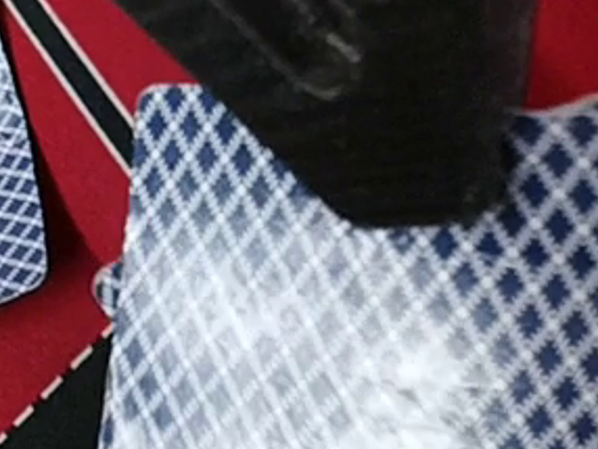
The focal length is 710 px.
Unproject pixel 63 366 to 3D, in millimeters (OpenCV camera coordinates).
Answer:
(-37, 22, 107)

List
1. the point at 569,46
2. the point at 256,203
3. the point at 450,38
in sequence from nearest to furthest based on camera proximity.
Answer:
1. the point at 450,38
2. the point at 256,203
3. the point at 569,46

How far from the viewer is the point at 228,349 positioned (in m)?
0.071

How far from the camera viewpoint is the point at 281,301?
0.068 meters

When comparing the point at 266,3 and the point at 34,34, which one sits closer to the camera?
the point at 266,3

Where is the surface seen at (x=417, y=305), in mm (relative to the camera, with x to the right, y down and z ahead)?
(10, 7, 62)

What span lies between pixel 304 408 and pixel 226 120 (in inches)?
1.18

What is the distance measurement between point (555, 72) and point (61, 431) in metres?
0.095

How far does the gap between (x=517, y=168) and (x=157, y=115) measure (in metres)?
0.040

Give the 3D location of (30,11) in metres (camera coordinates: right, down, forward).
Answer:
(-0.047, -0.037, 0.114)

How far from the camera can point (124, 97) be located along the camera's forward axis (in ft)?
0.360

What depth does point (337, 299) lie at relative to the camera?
6.6cm

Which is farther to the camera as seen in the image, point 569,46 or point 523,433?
point 569,46

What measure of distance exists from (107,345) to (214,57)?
64 mm

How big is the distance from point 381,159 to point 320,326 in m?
0.018

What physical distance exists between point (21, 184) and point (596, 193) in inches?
3.42

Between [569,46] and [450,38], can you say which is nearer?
[450,38]

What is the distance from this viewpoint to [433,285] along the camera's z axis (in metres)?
0.061

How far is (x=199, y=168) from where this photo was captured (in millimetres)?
74

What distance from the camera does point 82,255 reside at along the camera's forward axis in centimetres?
10.8

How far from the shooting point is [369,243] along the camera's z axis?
6.4 centimetres

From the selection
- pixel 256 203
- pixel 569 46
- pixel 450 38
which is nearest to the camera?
pixel 450 38

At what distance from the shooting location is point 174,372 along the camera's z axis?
0.242 ft
